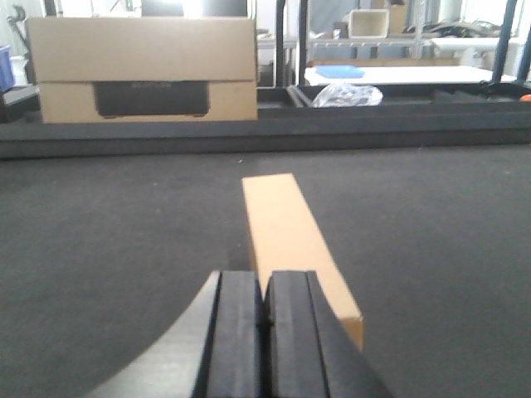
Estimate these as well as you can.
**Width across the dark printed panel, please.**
72 millimeters.

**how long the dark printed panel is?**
242 millimeters.

